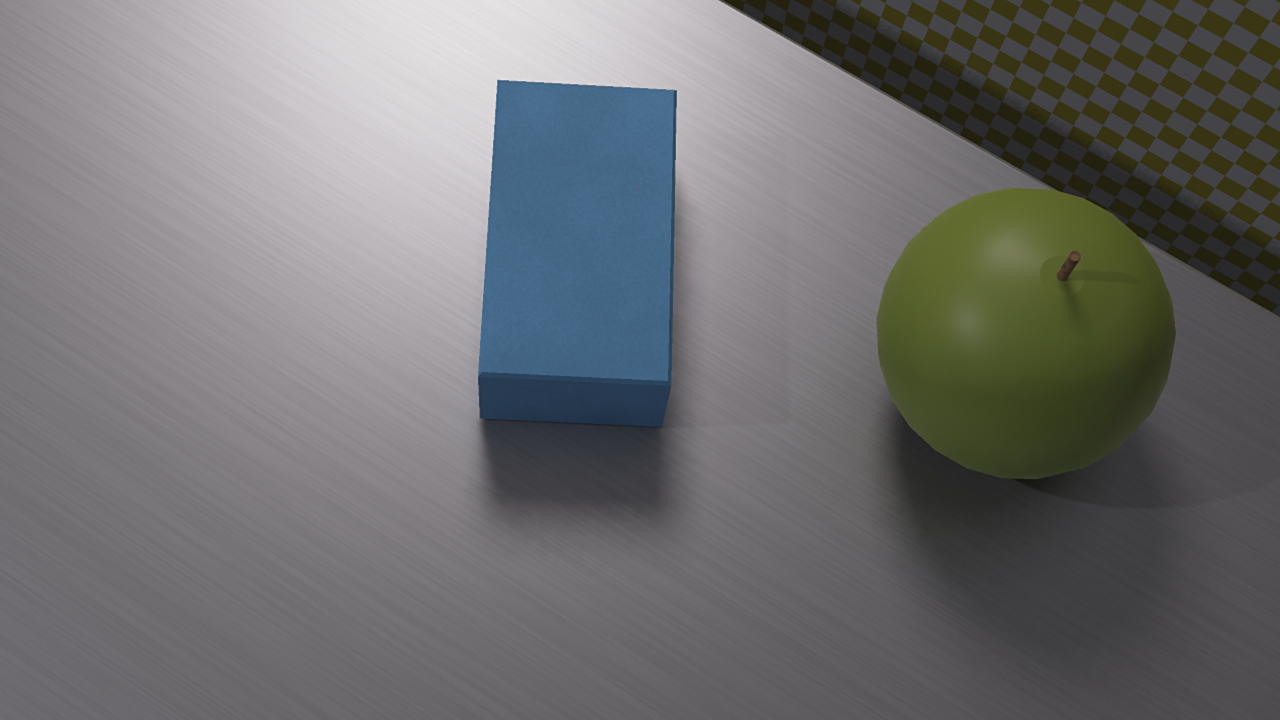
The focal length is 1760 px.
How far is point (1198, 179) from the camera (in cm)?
87.5
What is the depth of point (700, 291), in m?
0.45
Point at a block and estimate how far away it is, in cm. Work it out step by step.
Pixel: (579, 255)
Opposite edges: (572, 422), (588, 85)
Span in the image = √((588 − 572)² + (422 − 85)²) = 337 px
True span ≈ 8.5 cm
Depth = focal length × true span ÷ span in the image = 1760 × 8.5 ÷ 337 = 44.4 cm
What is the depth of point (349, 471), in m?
0.43
